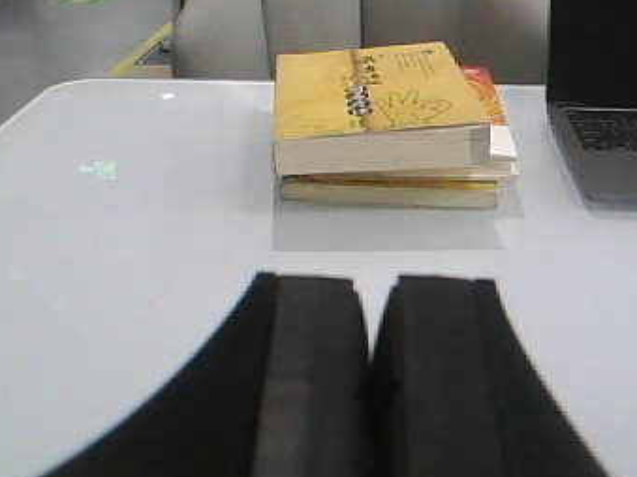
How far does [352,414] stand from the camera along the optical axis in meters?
0.091

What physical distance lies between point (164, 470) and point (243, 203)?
57.2cm

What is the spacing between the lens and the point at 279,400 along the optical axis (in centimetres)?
9.2

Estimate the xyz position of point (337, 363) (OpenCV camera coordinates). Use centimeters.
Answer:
(0.2, 1.3, 9.9)

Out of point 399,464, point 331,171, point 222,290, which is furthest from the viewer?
point 331,171

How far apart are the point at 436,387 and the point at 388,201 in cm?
54.6

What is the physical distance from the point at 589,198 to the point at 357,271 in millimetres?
184

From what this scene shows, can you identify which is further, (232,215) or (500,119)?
(500,119)

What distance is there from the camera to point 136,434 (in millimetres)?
84

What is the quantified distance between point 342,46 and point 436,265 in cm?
64.8

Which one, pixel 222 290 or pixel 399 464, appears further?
pixel 222 290

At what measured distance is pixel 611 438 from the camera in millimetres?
417

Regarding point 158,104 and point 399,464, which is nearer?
point 399,464

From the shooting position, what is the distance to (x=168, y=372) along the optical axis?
0.471 m

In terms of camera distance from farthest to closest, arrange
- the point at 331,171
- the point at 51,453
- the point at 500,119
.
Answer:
the point at 500,119
the point at 331,171
the point at 51,453

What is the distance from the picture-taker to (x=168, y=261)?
1.885ft

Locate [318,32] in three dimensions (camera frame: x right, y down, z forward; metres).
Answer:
(-0.001, -0.258, 1.141)

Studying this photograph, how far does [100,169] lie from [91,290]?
0.598ft

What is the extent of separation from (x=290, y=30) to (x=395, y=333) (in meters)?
1.062

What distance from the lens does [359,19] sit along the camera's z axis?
115.8 cm

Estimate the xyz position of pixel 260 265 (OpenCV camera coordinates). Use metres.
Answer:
(-0.035, 0.016, 0.567)

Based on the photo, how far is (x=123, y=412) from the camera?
0.444 meters

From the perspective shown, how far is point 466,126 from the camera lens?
58.6 centimetres
